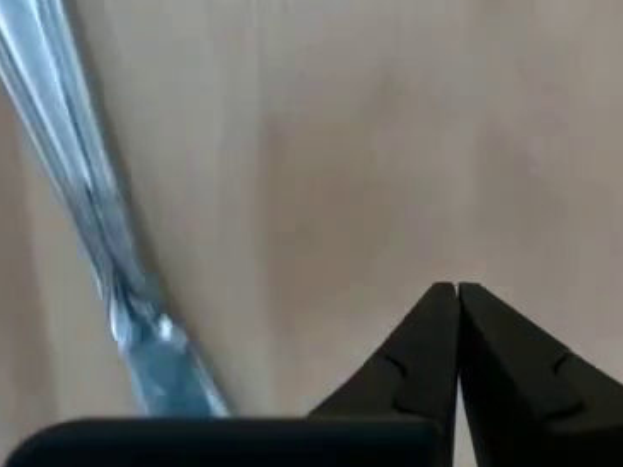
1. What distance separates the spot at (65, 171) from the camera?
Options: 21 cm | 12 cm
12 cm
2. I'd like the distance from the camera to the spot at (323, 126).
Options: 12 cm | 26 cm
12 cm
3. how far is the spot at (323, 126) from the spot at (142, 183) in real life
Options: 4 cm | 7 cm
4 cm
